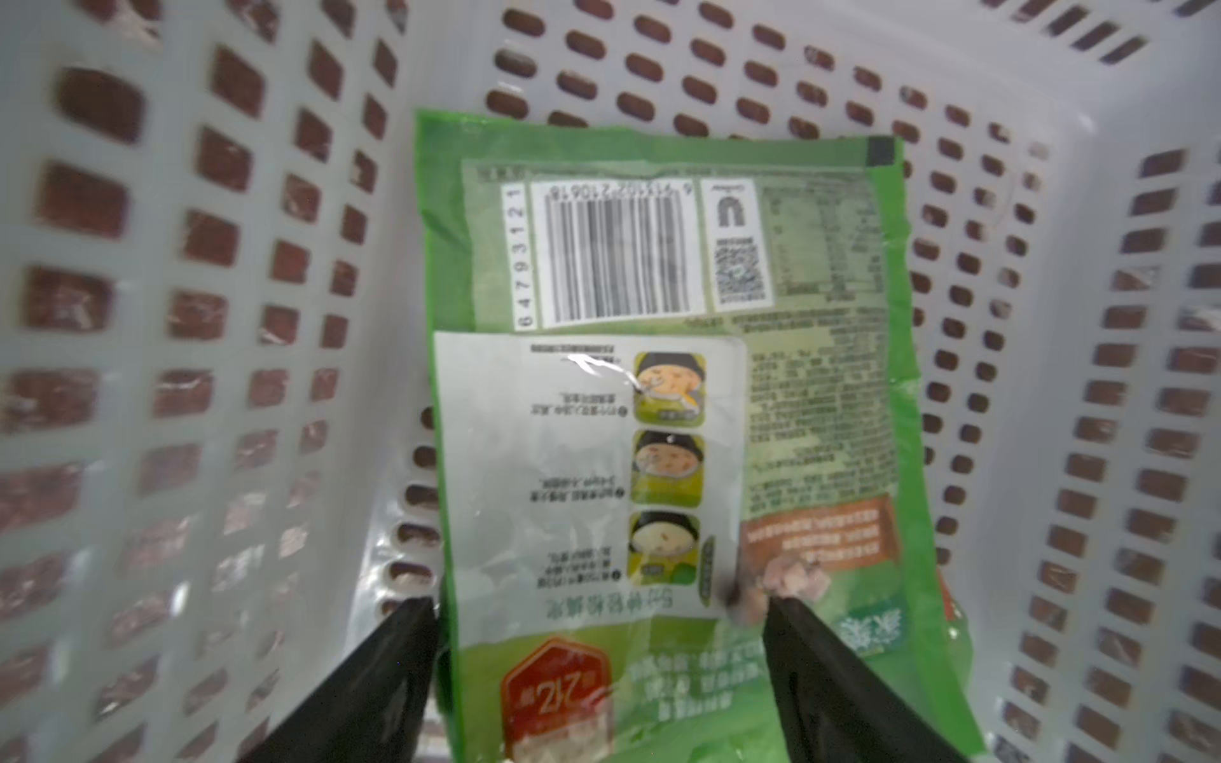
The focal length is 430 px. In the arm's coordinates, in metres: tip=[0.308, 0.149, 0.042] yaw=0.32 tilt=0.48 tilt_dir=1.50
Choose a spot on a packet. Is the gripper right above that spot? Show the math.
Packet: pixel (676, 379)
Spot straight below the gripper: (602, 619)
Offset right in the picture ≈ 0.016 m
Offset up in the picture ≈ 0.049 m
Picture right, in the arm's axes = (cos(yaw), sin(yaw)) = (cos(0.32), sin(0.32)) = (0.949, 0.315)
Picture up, in the arm's axes = (-sin(yaw), cos(yaw)) = (-0.315, 0.949)
Move = offset right × picture right + offset up × picture up = 0.016 × (0.949, 0.315) + 0.049 × (-0.315, 0.949) = (0.000, 0.052) m
Goal = tip + move = (0.308, 0.149) + (0.000, 0.052) = (0.308, 0.201) m
Length of the move = √(0.000² + 0.052²) = 0.052 m
Lined up (within 0.02 m)? 0.052 ≥ 0.02, so no
